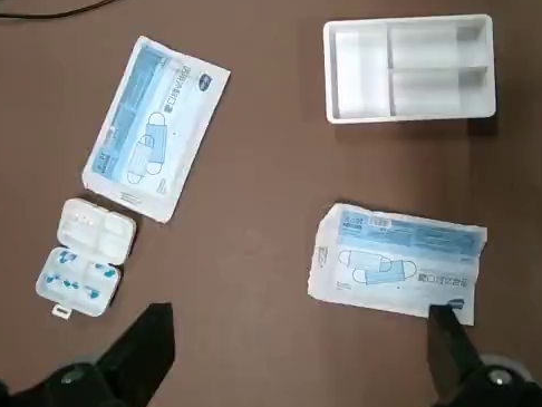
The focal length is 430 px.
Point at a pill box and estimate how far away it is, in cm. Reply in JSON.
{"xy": [80, 275], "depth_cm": 64.1}
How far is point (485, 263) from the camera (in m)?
0.64
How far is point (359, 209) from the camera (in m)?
0.63
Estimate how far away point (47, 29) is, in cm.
65.4
